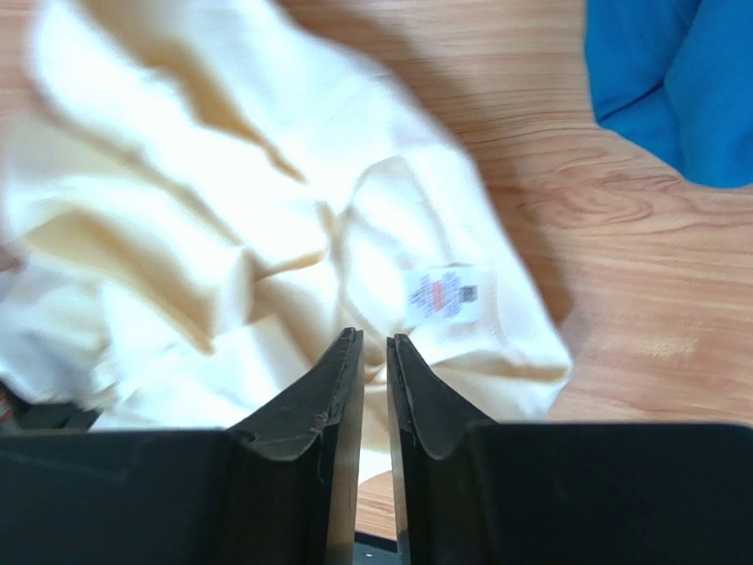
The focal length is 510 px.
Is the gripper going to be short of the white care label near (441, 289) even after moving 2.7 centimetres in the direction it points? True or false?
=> true
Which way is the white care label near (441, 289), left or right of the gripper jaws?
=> right
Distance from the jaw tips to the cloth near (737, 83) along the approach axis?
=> around 2.8 centimetres
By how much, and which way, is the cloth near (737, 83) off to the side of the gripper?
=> 8.6 centimetres right
